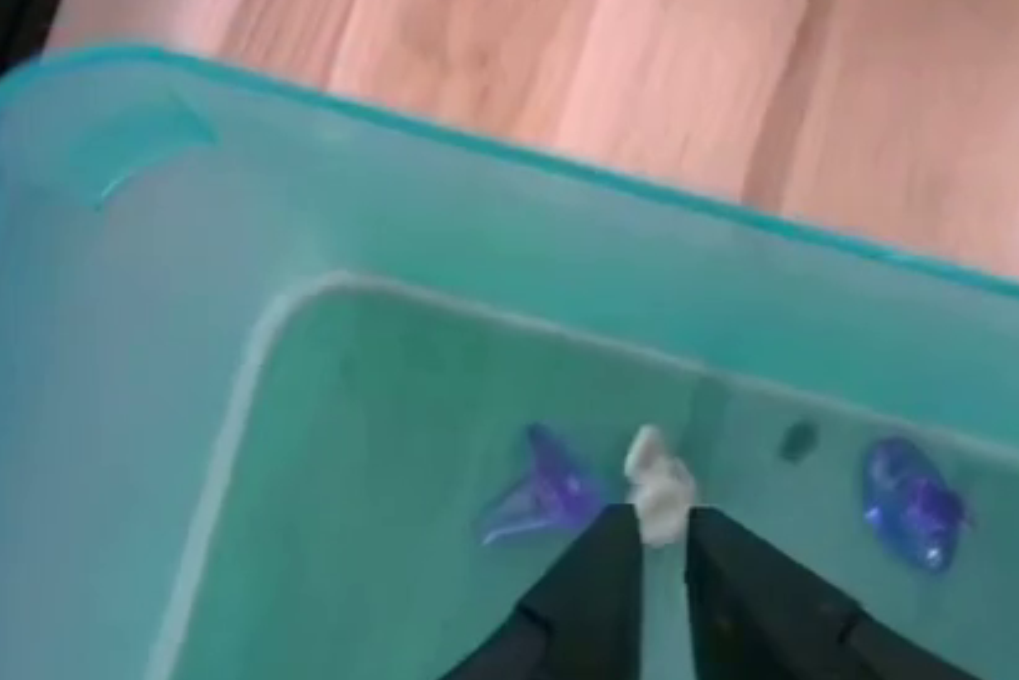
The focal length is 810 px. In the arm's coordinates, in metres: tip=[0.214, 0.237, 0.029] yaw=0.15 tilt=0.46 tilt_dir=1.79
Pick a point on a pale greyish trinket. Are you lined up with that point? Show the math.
Pale greyish trinket: pixel (653, 480)
Going straight down, the gripper lands at: (656, 529)
Error right in the picture ≈ -0.001 m
Error up in the picture ≈ 0.008 m
Picture right, in the arm's axes = (cos(yaw), sin(yaw)) = (cos(0.15), sin(0.15)) = (0.989, 0.149)
Picture up, in the arm's axes = (-sin(yaw), cos(yaw)) = (-0.149, 0.989)
Move = error right · picture right + error up · picture up = -0.001 · (0.989, 0.149) + 0.008 · (-0.149, 0.989) = (-0.002, 0.008) m
Target = tip + move = (0.214, 0.237) + (-0.002, 0.008) = (0.212, 0.245) m
Distance to move = √((-0.002)² + 0.008²) = 0.008 m
Lined up (within 0.02 m)? 0.008 < 0.02, so yes
